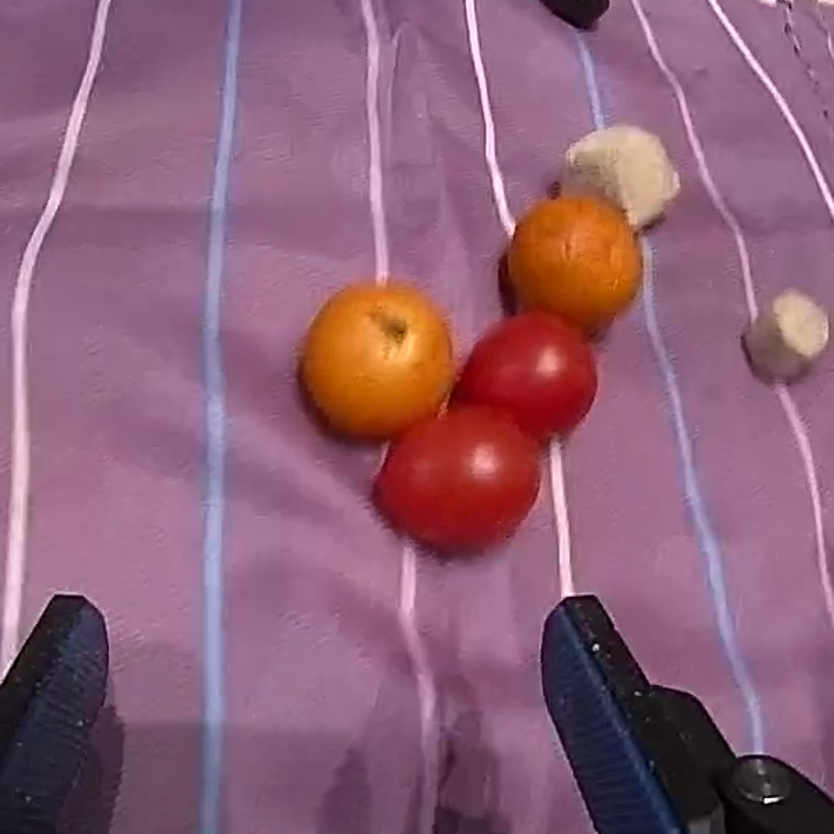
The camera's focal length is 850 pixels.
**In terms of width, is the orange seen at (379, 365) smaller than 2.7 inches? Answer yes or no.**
yes

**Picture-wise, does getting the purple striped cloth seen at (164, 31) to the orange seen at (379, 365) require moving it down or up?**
down

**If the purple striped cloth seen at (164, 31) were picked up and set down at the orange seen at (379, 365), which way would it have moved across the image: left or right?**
right

